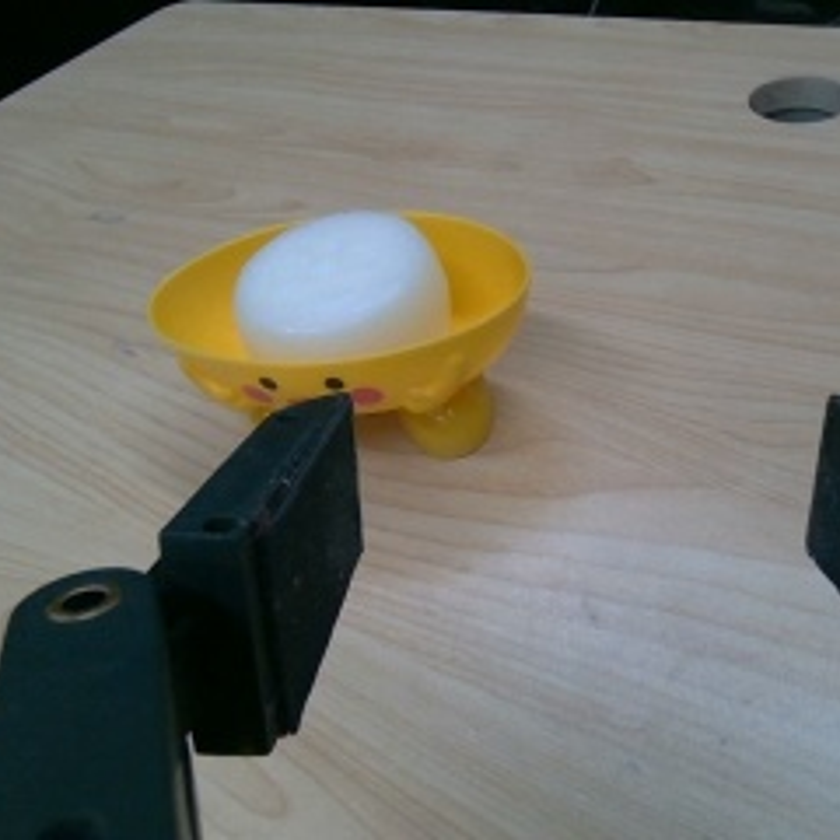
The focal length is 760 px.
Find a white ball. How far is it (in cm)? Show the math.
Location: (341, 285)
Edges: (234, 304), (441, 269)
Apparent size = sqrt((441 - 234)^2 + (304 - 269)^2) = 210 px
Physical size ≈ 6.4 cm
Depth = focal length * physical size / apparent size = 760 * 6.4 / 210 = 23.2 cm
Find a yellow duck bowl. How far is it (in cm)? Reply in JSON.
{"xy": [418, 379], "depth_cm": 22.2}
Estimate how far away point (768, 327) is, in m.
0.277
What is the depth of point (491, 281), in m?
0.249
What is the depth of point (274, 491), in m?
0.076
